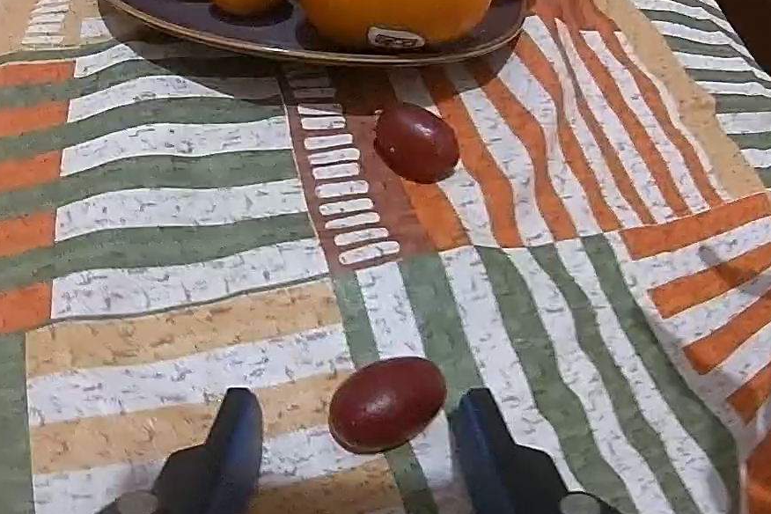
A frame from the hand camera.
### Any idea how wide the glossy dark-red oval fruit is? Round it.
3 cm

### which one closer to camera, the striped patchwork cloth or the glossy dark-red oval fruit?
the glossy dark-red oval fruit

